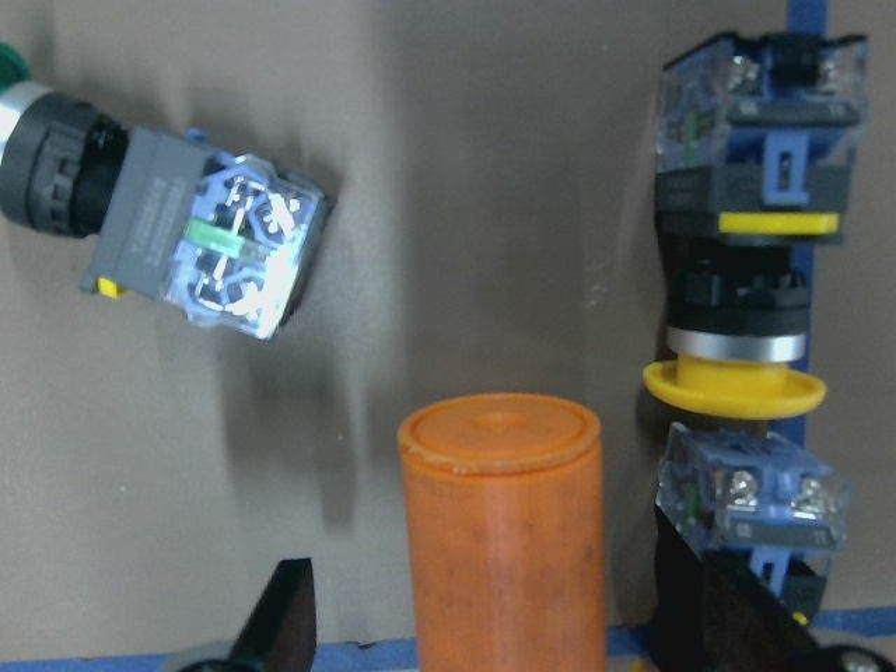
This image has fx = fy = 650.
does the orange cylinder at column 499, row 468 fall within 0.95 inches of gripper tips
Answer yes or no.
no
